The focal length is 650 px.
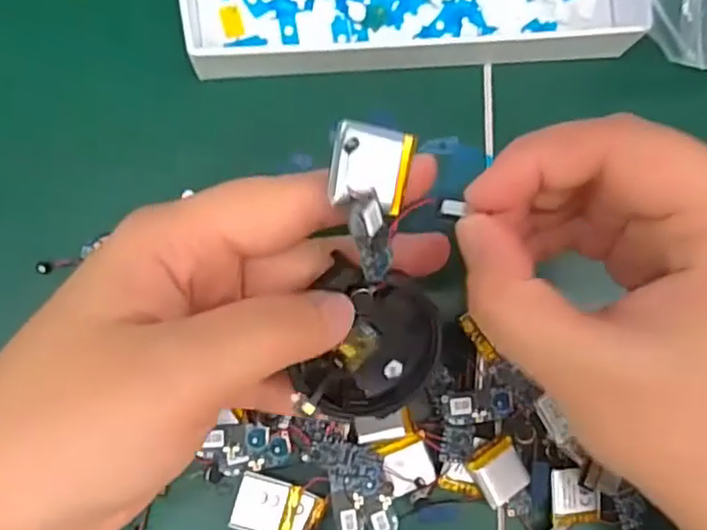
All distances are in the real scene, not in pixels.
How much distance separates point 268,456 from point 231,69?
0.15m

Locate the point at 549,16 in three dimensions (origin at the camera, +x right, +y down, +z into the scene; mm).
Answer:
(82, -100, 279)

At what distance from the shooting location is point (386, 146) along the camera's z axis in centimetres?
17.4

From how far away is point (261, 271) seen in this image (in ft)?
0.63

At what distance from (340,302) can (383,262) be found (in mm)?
17

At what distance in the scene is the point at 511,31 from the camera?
27.7 cm

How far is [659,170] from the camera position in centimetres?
15.2

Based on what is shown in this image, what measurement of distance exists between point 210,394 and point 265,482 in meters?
0.10

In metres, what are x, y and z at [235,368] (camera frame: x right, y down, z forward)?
(-0.027, 0.025, 0.154)

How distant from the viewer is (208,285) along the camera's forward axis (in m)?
0.18

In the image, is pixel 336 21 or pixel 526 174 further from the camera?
pixel 336 21

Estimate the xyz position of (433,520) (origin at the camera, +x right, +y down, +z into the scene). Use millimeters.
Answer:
(32, 103, 249)

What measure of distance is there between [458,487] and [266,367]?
123 mm

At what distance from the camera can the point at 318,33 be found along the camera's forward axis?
10.68 inches

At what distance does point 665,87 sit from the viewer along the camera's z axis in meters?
0.29

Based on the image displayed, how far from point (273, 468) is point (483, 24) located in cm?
19.6

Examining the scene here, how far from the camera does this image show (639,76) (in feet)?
0.93

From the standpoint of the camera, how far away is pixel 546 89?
28.2cm

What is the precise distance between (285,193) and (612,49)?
17.5 centimetres
